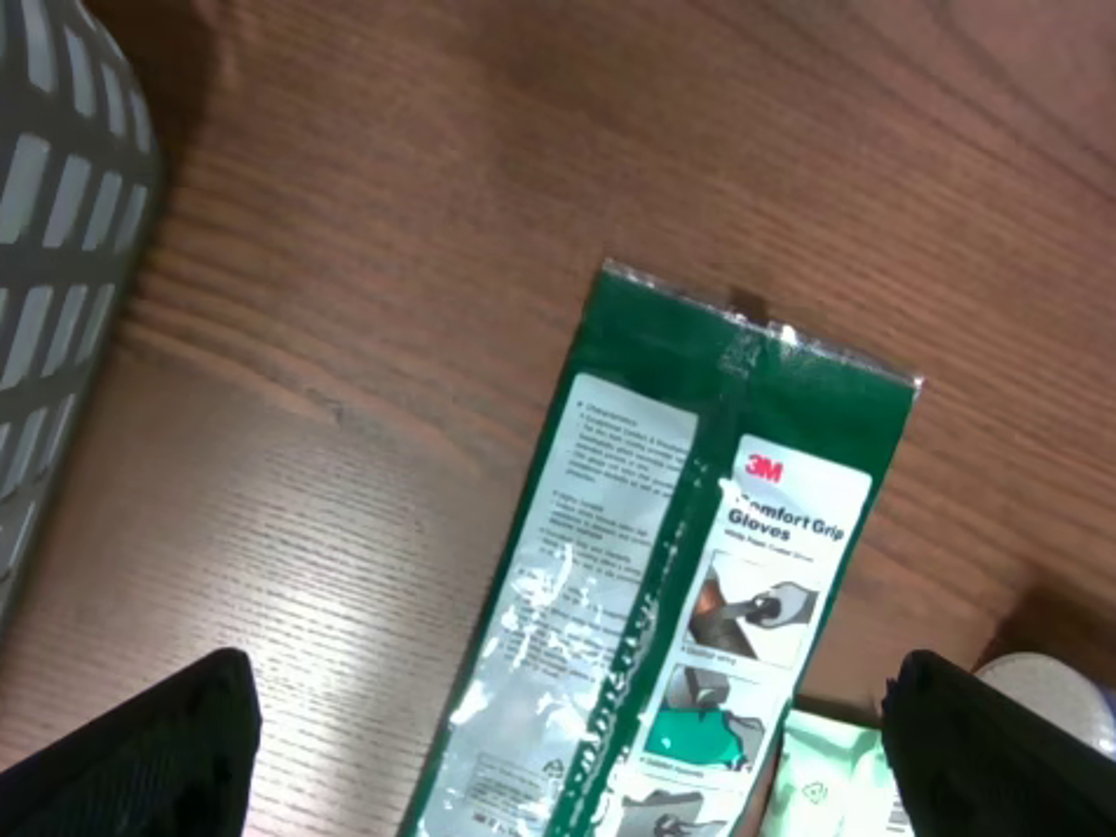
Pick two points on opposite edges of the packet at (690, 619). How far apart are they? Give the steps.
Actual size ≈ 13.5 cm
Edges: (505, 550), (805, 663)
Size in the image = √((805 − 505)² + (663 − 550)²) = 321 px
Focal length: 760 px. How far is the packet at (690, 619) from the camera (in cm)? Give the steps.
Depth = focal length × actual size / size in the image = 760 × 13.5 / 321 = 32.0 cm
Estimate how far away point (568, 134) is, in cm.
28.6
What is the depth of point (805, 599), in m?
0.313
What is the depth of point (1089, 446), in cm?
33.4
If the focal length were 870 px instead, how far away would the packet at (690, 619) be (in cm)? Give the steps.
Depth = focal length × actual size / size in the image = 870 × 13.5 / 321 = 36.6 cm
